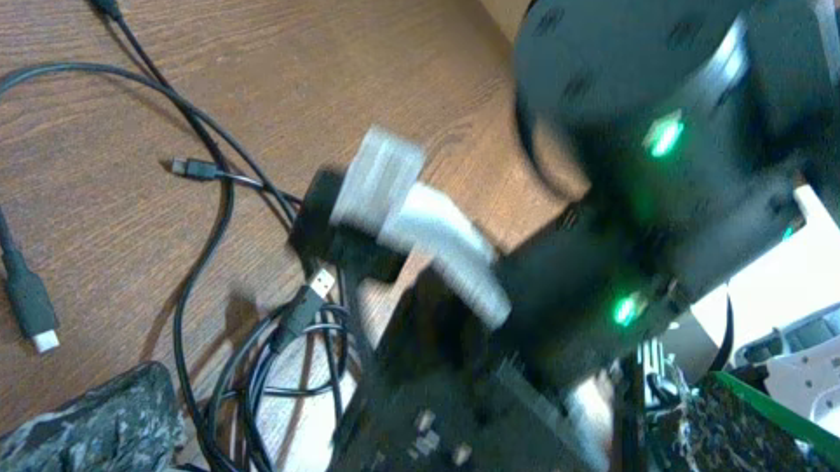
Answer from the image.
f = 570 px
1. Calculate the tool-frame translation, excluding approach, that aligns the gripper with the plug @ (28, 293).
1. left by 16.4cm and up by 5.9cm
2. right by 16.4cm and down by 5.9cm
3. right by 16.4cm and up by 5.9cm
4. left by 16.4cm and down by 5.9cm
4.
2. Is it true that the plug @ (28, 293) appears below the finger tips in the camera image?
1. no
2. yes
1.
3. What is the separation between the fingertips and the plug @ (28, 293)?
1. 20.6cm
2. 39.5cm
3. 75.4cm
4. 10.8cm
1.
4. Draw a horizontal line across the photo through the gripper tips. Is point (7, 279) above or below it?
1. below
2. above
2.
